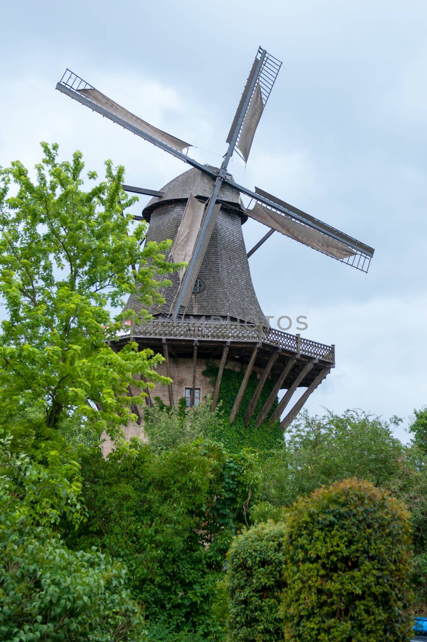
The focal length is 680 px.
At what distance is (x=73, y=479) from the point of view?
12.8 m

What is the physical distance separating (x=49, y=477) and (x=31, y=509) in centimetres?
83

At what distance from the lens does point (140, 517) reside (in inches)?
537

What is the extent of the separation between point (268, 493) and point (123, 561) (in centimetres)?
494

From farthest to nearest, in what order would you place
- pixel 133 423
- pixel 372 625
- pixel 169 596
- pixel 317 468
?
pixel 133 423 → pixel 317 468 → pixel 169 596 → pixel 372 625

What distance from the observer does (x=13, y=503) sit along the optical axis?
1012 cm

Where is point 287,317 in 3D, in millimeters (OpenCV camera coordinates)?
(2761, -128, 25328)

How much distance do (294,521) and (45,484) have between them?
15.2ft

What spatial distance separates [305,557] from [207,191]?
21805 mm

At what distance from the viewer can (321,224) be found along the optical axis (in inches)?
1171

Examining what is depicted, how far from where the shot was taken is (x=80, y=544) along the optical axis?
1327 centimetres

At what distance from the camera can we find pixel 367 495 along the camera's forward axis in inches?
308

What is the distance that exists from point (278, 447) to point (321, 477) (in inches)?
354

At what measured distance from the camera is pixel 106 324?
1499 centimetres

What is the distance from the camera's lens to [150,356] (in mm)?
23562

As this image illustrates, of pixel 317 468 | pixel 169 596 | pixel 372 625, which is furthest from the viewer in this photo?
pixel 317 468

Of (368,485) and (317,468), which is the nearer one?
(368,485)

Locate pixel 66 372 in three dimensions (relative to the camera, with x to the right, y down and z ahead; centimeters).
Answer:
(-283, 100, 1311)

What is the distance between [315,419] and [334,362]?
20.6 feet

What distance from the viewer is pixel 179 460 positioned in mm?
14055

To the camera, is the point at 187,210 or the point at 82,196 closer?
the point at 82,196

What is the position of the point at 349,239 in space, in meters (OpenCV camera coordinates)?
(6.02, -3.60, 29.98)

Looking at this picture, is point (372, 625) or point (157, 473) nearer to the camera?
point (372, 625)
